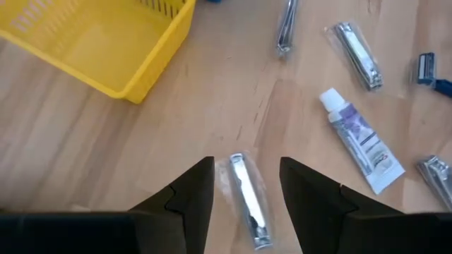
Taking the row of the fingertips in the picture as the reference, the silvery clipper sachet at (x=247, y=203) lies below it.
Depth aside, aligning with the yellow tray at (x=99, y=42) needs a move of 13 cm to the left and 6 cm up.
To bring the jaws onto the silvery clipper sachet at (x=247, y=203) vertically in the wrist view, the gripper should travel 7 cm down.
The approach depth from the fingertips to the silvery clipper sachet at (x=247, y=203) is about 6 cm.
